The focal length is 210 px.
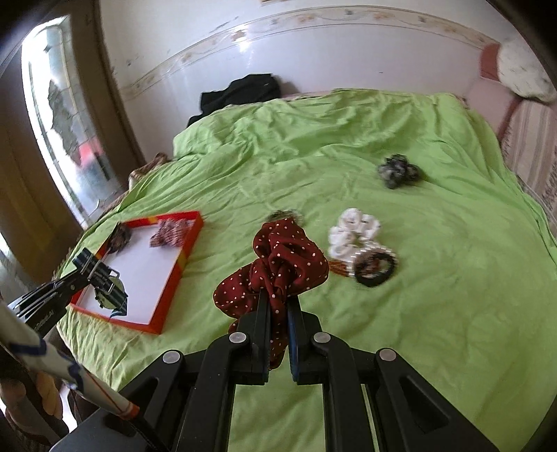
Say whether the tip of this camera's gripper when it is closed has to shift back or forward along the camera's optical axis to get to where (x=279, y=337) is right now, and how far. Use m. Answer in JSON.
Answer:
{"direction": "back", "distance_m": 0.025}

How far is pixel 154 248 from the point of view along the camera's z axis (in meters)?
0.388

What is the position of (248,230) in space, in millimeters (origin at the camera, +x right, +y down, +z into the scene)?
(-49, -17, 390)

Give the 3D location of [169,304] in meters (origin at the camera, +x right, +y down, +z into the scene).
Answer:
(-0.161, 0.099, 0.287)

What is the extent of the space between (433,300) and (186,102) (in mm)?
1226

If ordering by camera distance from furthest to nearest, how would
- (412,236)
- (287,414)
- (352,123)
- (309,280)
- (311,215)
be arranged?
(352,123) → (311,215) → (412,236) → (287,414) → (309,280)

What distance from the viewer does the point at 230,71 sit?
0.713 metres

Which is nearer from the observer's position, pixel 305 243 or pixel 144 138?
pixel 305 243

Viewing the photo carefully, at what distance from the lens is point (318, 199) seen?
415 mm

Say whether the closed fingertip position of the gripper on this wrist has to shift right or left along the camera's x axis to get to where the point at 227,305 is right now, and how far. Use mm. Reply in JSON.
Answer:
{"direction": "left", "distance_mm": 33}

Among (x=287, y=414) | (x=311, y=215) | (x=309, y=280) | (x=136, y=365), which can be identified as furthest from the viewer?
(x=311, y=215)

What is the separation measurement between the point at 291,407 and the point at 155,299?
0.843 ft

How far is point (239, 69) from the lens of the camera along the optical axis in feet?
2.291

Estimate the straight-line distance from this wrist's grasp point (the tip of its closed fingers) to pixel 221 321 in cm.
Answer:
15.9

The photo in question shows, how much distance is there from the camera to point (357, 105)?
0.470 m

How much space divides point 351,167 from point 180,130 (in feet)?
3.231

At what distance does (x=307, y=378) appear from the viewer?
65 mm

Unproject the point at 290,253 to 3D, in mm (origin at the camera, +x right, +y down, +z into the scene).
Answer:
(8, 8, 119)

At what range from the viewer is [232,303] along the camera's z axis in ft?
0.436

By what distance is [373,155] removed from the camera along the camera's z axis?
1.575ft

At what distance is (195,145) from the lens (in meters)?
0.696

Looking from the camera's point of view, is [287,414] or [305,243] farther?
[287,414]

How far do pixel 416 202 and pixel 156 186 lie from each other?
75.3cm

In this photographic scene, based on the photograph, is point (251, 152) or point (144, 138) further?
point (144, 138)

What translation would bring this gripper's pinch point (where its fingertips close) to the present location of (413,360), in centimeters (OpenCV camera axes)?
(14.7, 9.3, 3.7)

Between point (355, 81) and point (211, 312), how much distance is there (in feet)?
2.916

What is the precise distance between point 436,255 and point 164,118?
1.340 m
